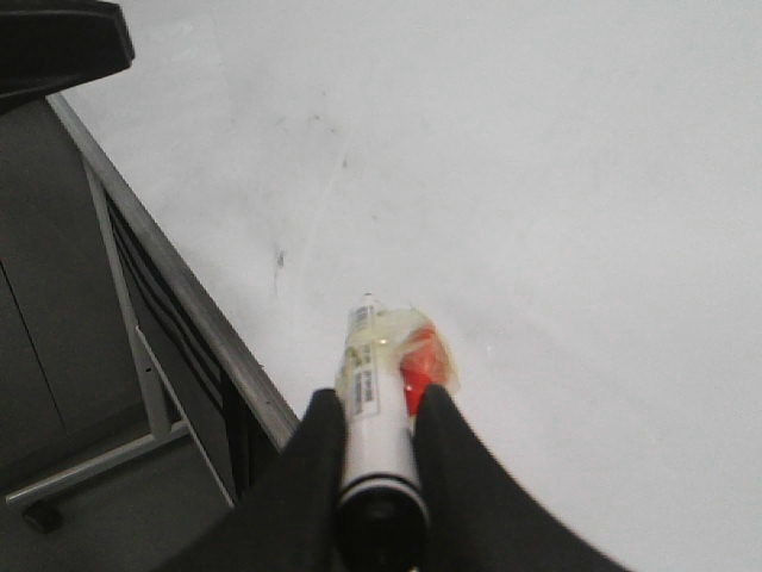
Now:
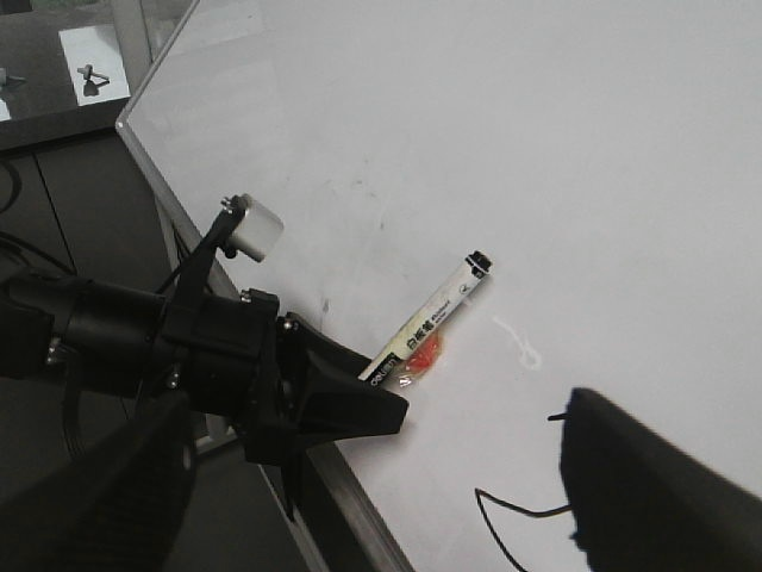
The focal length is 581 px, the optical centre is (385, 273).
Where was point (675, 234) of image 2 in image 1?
[700, 141]
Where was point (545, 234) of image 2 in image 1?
[541, 155]
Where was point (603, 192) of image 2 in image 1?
[608, 102]
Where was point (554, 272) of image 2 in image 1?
[553, 197]
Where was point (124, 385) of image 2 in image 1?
moved
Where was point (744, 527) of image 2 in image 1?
on the gripper
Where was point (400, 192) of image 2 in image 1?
[365, 124]
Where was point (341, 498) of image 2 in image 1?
hidden
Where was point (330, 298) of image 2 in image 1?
[286, 250]
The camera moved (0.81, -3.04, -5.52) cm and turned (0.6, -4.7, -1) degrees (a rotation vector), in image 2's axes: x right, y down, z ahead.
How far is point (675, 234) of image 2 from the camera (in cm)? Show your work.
Match in image 1: (700, 141)
Lens distortion: small
Without the rotation = (700, 141) rotated by (-0.6, 4.7, 1) degrees = (766, 147)
Shift in x = 766 - 675 = 91 px
Pixels from centre = 766 - 385 = 381 px
Depth = (focal length * move right - pixels from centre * move ahead) / shift = (581 * 0.81 - 381 * (-5.52)) / 91 = (470.61 - (-2103.12)) / 91 = 2573.73 / 91 = 28.3 cm
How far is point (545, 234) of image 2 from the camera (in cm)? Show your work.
Match in image 1: (541, 155)
Lens distortion: small
Without the rotation = (541, 155) rotated by (-0.6, 4.7, 1) degrees = (595, 162)
Shift in y = 162 - 234 = -72 px
Pixels from centre = 162 - 273 = -111 px
Depth = (focal length * move down - pixels from centre * move ahead) / shift = (581 * (-3.04) - (-111) * (-5.52)) / (-72) = (-1766.24 - 612.72) / (-72) = -2378.96 / (-72) = 33.0 cm
